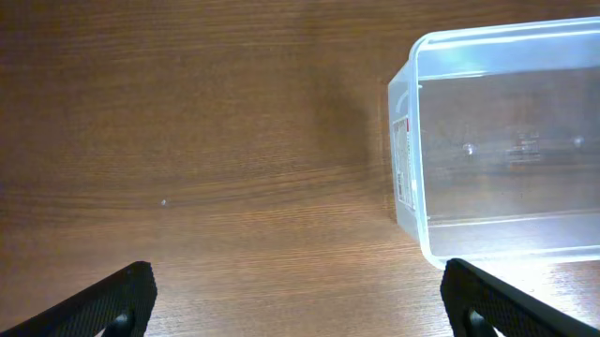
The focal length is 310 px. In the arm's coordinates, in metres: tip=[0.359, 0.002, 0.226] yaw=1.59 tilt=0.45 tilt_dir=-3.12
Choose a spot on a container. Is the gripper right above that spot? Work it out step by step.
Container: at (494, 96)
Spot straight below the gripper: (300, 200)
Error right in the picture ~ 0.211 m
Error up in the picture ~ 0.115 m
Picture right, in the arm's axes = (cos(yaw), sin(yaw)) = (cos(1.59), sin(1.59)) = (-0.019, 1.000)
Picture up, in the arm's axes = (-sin(yaw), cos(yaw)) = (-1.000, -0.019)
Move = error right * picture right + error up * picture up = 0.211 * (-0.019, 1.000) + 0.115 * (-1.000, -0.019) = (-0.119, 0.209) m
Target = tip + move = (0.359, 0.002) + (-0.119, 0.209) = (0.240, 0.211) m
Length of the move = sqrt((-0.119)**2 + 0.209**2) = 0.241 m
Lined up (within 0.02 m)? 0.241 >= 0.02, so no
